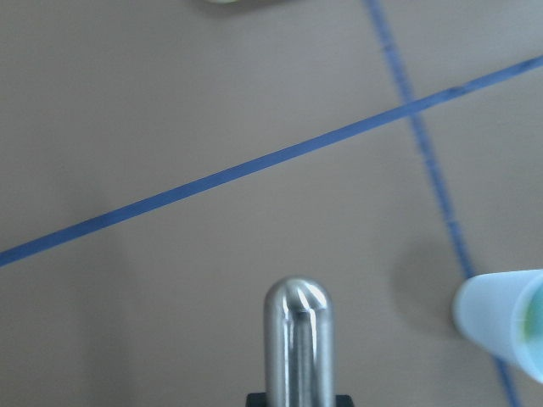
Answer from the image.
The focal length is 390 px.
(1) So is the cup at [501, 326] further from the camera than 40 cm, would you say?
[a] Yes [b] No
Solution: [b]
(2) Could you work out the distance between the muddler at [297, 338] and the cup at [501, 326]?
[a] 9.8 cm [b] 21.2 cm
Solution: [b]
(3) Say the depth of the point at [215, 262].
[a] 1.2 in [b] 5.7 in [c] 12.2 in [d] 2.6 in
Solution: [c]
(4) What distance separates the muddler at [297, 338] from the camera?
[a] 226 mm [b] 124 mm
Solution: [b]
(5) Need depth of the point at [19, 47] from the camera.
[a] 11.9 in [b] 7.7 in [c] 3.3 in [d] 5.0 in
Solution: [a]
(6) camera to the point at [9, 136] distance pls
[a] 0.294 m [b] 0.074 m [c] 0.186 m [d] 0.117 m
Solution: [a]
